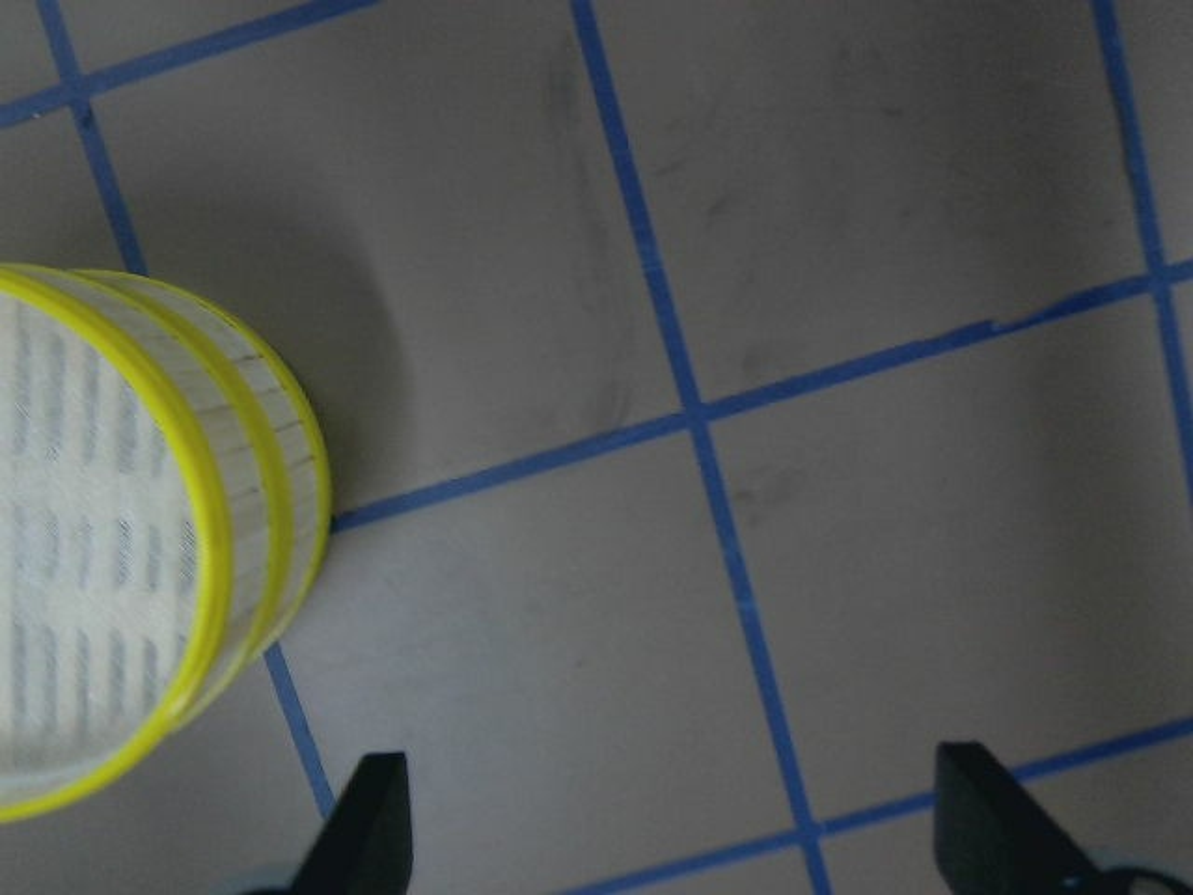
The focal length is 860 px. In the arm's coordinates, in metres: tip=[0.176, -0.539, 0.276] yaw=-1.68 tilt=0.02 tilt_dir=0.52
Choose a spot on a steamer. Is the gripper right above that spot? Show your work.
Steamer: at (112, 578)
Spot straight below the gripper: (632, 519)
Gap right in the picture ≈ -0.210 m
Gap up in the picture ≈ -0.006 m
Picture right, in the arm's axes = (cos(yaw), sin(yaw)) = (cos(-1.68), sin(-1.68)) = (-0.109, -0.994)
Picture up, in the arm's axes = (-sin(yaw), cos(yaw)) = (0.994, -0.109)
Move = gap right * picture right + gap up * picture up = -0.210 * (-0.109, -0.994) + (-0.006) * (0.994, -0.109) = (0.017, 0.209) m
Target = tip + move = (0.176, -0.539) + (0.017, 0.209) = (0.193, -0.330) m
Length of the move = sqrt(0.017^2 + 0.209^2) = 0.210 m
Lined up (within 0.02 m)? 0.210 >= 0.02, so no
